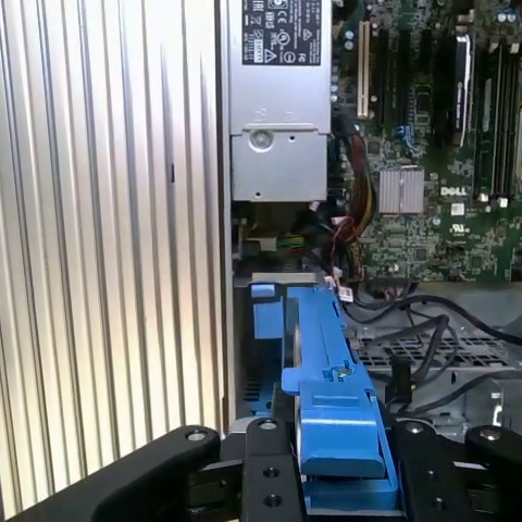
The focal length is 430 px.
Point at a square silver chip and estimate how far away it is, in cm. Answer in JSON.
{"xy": [401, 185], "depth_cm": 43.5}
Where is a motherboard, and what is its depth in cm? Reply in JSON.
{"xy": [491, 108], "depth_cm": 42.7}
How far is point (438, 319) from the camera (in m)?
0.467
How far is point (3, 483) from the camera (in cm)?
51.8
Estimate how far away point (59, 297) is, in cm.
49.3
